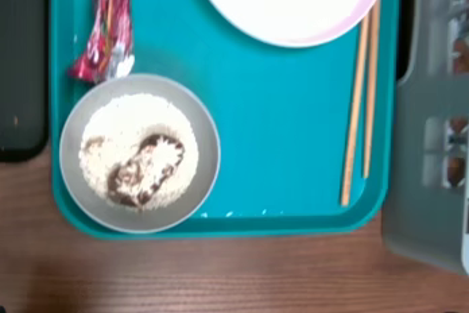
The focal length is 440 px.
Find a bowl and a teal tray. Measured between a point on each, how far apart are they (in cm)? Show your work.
Bowl: at (130, 220), depth ≈ 34.4 cm
Teal tray: at (272, 91), depth ≈ 39.8 cm
Difference across the image ≈ 16.3 cm
Depth difference = 39.8 - 34.4 = 5.4 cm
Total distance = √(difference across the image² + depth difference²) = √(16.3² + 5.4²) = 17.2 cm
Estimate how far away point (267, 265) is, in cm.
41.3
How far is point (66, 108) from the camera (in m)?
0.348
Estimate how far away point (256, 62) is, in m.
0.392
